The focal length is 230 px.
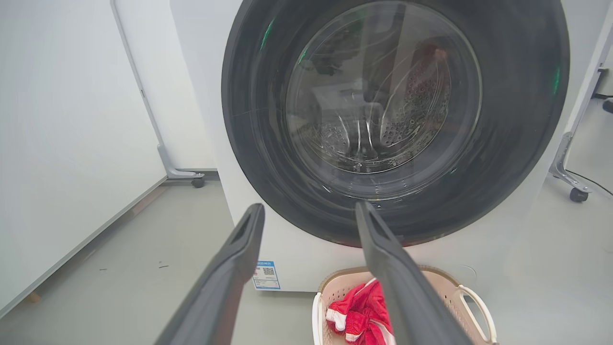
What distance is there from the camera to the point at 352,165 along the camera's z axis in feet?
1.468

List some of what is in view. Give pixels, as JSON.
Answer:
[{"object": "drum", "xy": [407, 120]}]

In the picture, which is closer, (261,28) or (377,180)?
(261,28)

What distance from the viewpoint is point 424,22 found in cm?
31.7

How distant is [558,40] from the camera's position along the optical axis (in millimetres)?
257

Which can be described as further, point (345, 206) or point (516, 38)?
point (345, 206)

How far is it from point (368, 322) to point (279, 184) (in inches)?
12.36

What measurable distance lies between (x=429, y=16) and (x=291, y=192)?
0.342 meters

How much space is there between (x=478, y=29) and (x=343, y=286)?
0.483 meters

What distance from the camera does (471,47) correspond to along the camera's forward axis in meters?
0.312

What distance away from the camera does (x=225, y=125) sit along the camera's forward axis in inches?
14.86

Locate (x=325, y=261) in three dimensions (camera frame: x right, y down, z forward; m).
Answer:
(0.041, 0.175, 0.519)

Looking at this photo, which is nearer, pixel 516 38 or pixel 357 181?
pixel 516 38

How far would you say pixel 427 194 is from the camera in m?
0.401

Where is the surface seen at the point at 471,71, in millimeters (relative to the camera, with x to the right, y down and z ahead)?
(237, -162, 327)

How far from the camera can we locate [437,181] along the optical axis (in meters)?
0.391

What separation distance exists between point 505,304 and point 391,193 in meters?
0.502

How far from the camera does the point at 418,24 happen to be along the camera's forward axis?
319mm
